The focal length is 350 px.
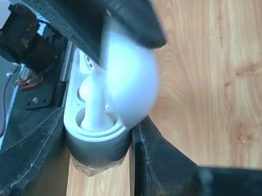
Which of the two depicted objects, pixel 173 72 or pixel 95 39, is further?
pixel 173 72

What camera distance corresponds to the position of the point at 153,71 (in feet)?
0.391

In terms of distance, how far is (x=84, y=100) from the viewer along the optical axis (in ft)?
0.394

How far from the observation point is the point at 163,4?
58.7 cm

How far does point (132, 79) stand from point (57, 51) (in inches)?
22.30

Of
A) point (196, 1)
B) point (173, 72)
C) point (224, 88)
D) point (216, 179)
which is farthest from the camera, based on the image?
point (196, 1)

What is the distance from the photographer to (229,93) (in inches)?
17.94

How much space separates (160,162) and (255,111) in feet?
1.213

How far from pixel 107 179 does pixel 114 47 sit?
397mm

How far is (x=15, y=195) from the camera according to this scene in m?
0.063

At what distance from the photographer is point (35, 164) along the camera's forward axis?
0.280 ft

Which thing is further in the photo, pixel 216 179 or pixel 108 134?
pixel 108 134

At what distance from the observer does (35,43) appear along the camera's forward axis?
60.7 centimetres

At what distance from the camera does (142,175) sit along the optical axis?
0.255 feet

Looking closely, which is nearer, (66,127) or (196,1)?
(66,127)

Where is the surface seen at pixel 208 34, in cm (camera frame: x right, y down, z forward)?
(11.3, -9.3, 51.3)

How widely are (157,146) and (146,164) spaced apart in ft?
0.046

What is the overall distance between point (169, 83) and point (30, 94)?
28.2 centimetres

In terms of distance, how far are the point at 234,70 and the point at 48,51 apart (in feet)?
1.105

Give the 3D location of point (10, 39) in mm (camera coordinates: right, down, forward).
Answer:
(-198, -95, 551)

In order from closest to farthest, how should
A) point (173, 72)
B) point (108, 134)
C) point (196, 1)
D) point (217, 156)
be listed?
point (108, 134) → point (217, 156) → point (173, 72) → point (196, 1)

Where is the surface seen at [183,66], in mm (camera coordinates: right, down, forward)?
(76, -47, 510)

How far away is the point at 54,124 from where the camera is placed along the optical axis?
118mm
